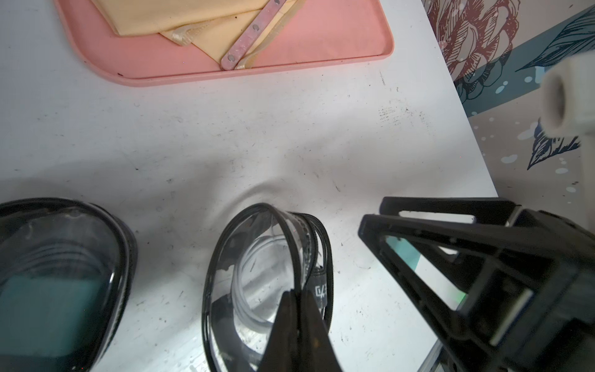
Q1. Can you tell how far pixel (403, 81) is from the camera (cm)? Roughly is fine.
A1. Looks like 35 centimetres.

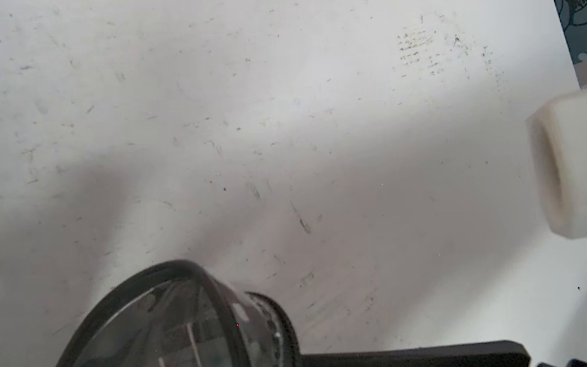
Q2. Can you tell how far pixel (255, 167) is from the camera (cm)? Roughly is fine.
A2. Looks like 21 centimetres.

